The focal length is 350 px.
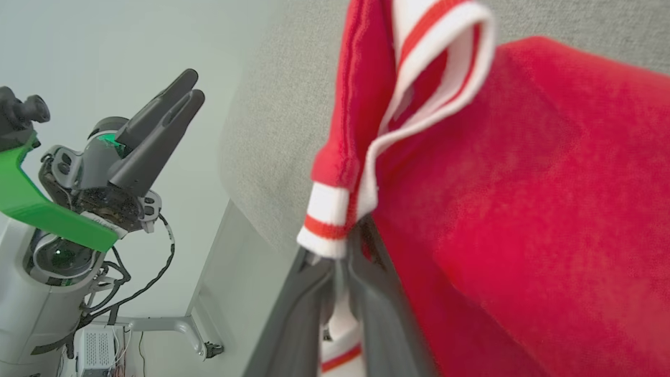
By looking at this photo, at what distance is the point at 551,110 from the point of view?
0.592 ft

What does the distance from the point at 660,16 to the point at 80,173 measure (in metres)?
0.362

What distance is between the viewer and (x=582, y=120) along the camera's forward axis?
0.546ft

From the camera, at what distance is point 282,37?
1.651ft

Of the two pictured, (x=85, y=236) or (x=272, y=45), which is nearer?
(x=85, y=236)

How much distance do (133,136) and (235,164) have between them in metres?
0.271

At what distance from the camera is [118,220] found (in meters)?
0.269

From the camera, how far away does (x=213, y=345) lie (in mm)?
1023

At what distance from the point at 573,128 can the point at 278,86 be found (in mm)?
376

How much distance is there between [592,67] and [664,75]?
0.028 m

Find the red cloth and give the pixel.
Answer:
(587,256)

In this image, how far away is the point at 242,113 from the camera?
22.29 inches

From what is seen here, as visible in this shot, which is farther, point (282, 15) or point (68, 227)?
point (282, 15)

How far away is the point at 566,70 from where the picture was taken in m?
0.178

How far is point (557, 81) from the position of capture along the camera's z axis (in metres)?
0.181

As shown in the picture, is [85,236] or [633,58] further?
[85,236]

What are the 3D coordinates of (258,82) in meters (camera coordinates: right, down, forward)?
(-0.116, -0.161, 0.537)

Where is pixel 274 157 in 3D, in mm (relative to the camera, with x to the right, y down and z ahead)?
(-75, -38, 441)
